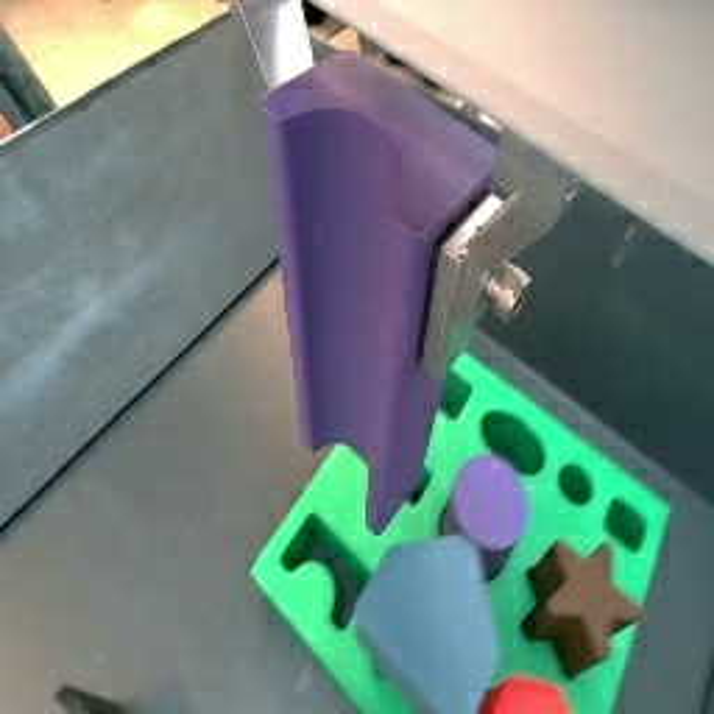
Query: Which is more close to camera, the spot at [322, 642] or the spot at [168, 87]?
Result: the spot at [322, 642]
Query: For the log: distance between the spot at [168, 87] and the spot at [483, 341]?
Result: 402 millimetres
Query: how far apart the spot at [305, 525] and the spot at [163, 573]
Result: 134 millimetres
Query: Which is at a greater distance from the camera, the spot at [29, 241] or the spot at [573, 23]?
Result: the spot at [29, 241]
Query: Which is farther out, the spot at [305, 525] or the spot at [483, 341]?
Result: the spot at [483, 341]
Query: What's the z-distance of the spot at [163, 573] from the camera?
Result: 368 millimetres
